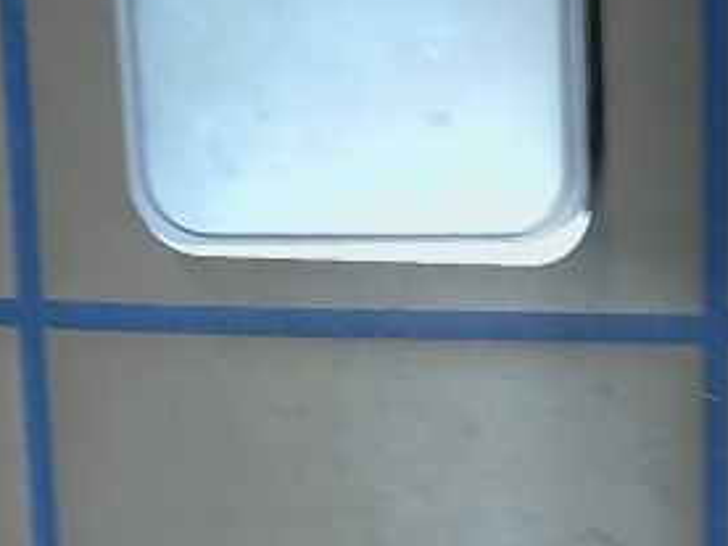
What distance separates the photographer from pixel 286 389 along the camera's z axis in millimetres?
443

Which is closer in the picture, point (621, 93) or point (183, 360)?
point (621, 93)

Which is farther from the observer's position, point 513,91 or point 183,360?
point 183,360

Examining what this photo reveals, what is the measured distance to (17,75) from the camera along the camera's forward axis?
1.472 ft

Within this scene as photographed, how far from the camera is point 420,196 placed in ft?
1.288

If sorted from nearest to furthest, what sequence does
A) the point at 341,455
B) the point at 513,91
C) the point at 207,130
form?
the point at 513,91 → the point at 207,130 → the point at 341,455

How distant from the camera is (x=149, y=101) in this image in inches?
16.36

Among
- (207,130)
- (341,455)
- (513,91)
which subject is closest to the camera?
(513,91)

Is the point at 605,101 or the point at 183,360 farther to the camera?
the point at 183,360

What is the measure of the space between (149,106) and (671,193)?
173 millimetres

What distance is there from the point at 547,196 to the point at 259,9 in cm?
10.8

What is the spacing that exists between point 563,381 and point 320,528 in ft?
0.337

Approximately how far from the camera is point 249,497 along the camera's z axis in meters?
0.451

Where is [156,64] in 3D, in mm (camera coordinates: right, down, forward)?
(-65, -67, 413)

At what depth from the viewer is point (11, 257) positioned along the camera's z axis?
0.459 meters

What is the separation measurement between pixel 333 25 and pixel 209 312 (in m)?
0.114

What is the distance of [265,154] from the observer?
0.405 meters

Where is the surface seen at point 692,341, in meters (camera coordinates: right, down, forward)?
(0.110, 0.023, 0.406)

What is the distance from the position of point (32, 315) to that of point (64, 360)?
0.76 inches

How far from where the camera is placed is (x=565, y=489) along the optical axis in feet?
1.390

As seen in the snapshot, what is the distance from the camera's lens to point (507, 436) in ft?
1.398

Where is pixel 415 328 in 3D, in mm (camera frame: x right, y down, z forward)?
(18, 19, 428)

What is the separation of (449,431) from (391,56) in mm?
131
